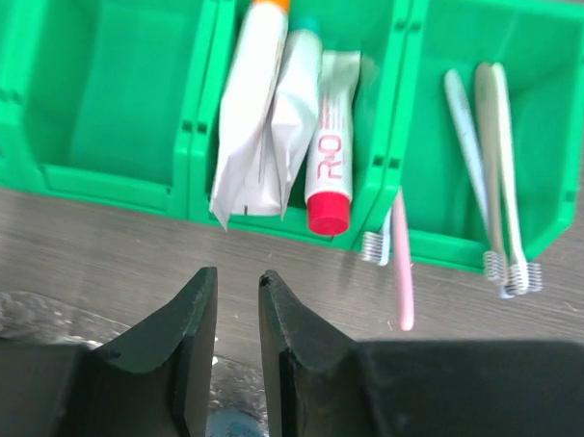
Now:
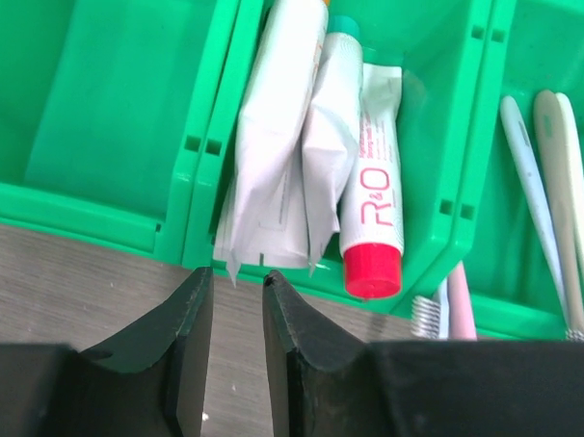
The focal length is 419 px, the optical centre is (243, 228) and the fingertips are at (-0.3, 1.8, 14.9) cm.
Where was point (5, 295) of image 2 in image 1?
[59, 252]
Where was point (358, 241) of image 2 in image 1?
[315, 191]
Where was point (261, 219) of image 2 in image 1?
[244, 180]
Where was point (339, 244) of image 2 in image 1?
[304, 194]
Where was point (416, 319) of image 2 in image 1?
[364, 248]
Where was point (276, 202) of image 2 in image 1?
[255, 166]
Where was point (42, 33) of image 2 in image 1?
[74, 50]
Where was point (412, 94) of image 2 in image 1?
[366, 74]
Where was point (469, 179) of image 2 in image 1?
[395, 139]
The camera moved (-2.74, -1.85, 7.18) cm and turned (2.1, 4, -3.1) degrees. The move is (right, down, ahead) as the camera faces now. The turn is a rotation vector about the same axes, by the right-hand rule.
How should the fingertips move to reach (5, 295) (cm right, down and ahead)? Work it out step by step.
In image 1: (59, 252)
Lens distortion: small
Without the rotation = (59, 252) rotated by (-2.1, -4, 3.1) degrees = (21, 257)
Parallax in y = 257 - 295 = -38 px
Pixels from centre = 257 - 228 = 29 px
Depth = (focal length * move down - pixels from centre * move ahead) / parallax = (419 * (-1.85) - 29 * 7.18) / (-38) = (-775.15 - 208.22) / (-38) = -983.37 / (-38) = 25.9 cm
Right of the camera ≈ -14.9 cm
Down from the camera ≈ 4.2 cm
Offset = (right, down, depth) - fingertips = (-14.9, 4.2, 25.9) - (-0.3, 1.8, 14.9) = (-14.6, 2.4, 11.0) cm
Would closing now pinch that exact spot? no
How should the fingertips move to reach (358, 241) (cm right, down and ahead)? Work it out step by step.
In image 1: (315, 191)
Lens distortion: small
Without the rotation = (315, 191) rotated by (-2.1, -4, 3.1) degrees = (287, 210)
Parallax in x = 287 - 358 = -71 px
Pixels from centre = 287 - 243 = 44 px
Depth = (focal length * move right - pixels from centre * move ahead) / parallax = (419 * (-2.74) - 44 * 7.18) / (-71) = (-1148.06 - 315.92) / (-71) = -1463.98 / (-71) = 20.6 cm
Right of the camera = (x - centre x) * depth / focal length = (358 - 243) * 20.6 / 419 = 5.7 cm
Down from the camera = (y - centre y) * depth / focal length = (241 - 228) * 20.6 / 419 = 0.6 cm
Offset = (right, down, depth) - fingertips = (5.7, 0.6, 20.6) - (-0.3, 1.8, 14.9) = (6.0, -1.2, 5.7) cm
Would closing now pinch that exact spot? no
